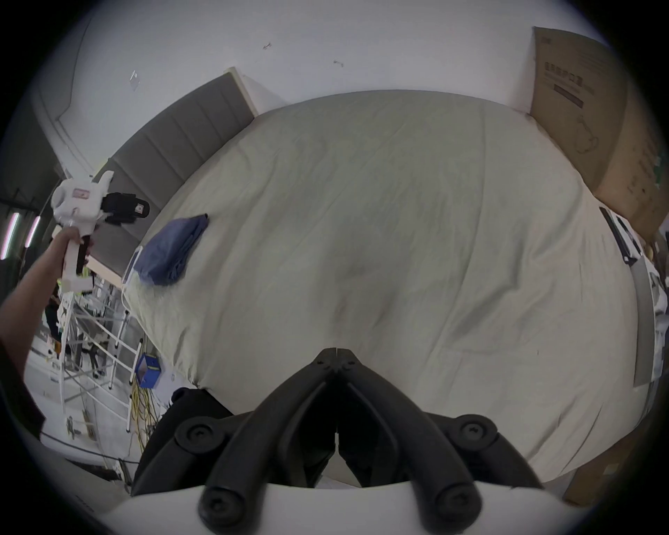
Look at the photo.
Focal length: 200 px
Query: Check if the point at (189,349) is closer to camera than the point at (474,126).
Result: yep
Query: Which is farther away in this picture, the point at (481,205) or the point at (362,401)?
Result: point at (481,205)
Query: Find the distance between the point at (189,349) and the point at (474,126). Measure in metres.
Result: 0.822
